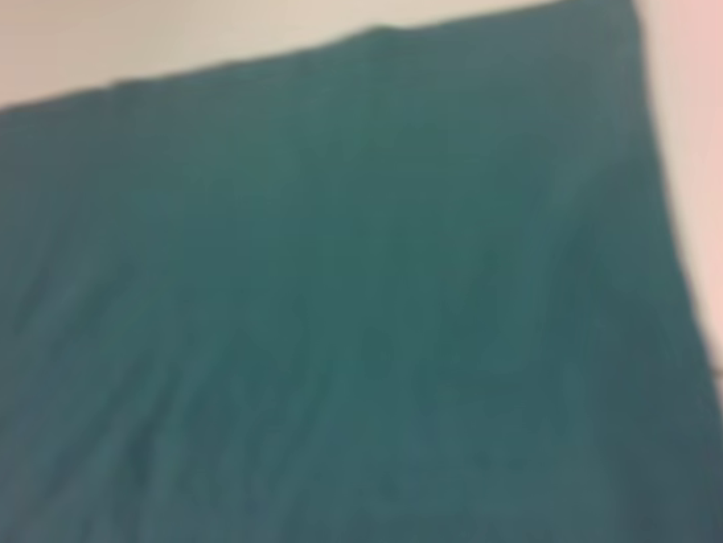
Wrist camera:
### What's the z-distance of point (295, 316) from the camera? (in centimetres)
38.4 centimeters

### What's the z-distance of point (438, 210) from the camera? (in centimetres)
40.7 centimeters

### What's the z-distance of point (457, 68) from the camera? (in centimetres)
48.4 centimeters

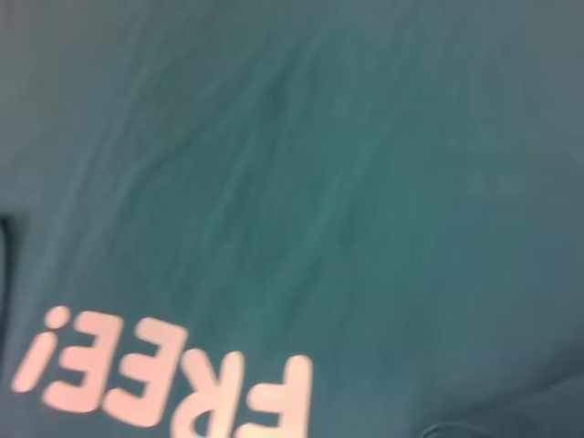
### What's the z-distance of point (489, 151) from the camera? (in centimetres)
29.2 centimeters

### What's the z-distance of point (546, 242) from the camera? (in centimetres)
26.4 centimeters

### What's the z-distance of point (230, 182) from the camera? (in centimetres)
33.3 centimeters

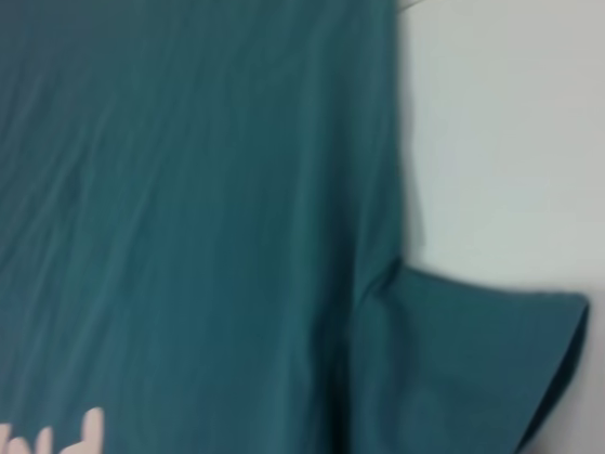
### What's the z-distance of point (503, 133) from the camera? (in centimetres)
27.9 centimeters

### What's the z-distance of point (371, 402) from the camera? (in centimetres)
25.6 centimeters

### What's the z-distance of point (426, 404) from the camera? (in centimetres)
24.5 centimeters

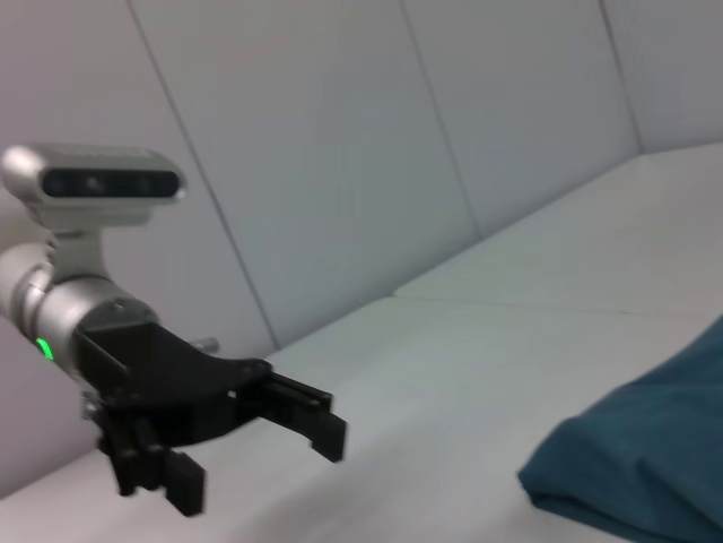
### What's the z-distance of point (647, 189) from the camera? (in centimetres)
102.7 centimeters

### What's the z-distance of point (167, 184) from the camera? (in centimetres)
43.3 centimeters

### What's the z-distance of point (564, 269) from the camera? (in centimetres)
81.3 centimeters

